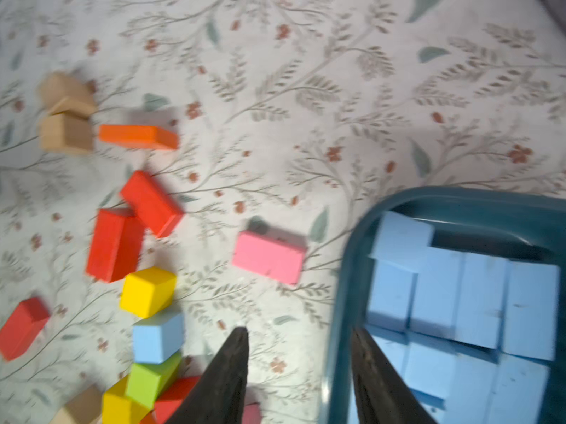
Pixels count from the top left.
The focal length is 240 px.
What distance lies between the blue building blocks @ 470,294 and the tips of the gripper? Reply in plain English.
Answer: From the end effector fingertips to the blue building blocks @ 470,294 it is 5.5 in.
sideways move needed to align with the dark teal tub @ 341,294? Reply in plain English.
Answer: I need to move sideways to line up with the dark teal tub @ 341,294, and the move is 0.9 in right.
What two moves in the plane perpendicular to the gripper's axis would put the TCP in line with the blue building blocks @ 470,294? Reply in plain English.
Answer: The in-plane displacement from the gripper axis to the blue building blocks @ 470,294 amounts to 4.7 in right and 1.5 in down.
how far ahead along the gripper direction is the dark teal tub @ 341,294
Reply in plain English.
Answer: Ignoring sideways offset, the dark teal tub @ 341,294 is ahead of the fingertips along the gripper's pointing direction by 1.5 in.
